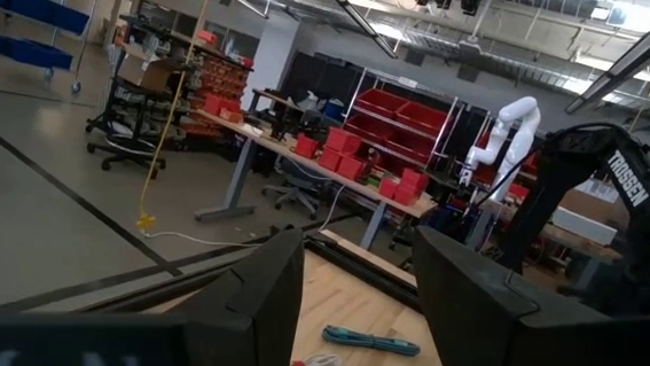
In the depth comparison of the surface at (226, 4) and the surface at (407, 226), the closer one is the surface at (407, 226).
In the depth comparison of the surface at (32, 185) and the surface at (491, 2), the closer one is the surface at (32, 185).
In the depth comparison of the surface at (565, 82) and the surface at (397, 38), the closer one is the surface at (565, 82).
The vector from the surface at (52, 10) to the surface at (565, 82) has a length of 5.60 metres.
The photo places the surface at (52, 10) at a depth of 3.99 metres.
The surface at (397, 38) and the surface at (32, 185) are 4.19 metres apart.
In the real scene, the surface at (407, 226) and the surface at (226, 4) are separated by 4.31 metres, point to point.
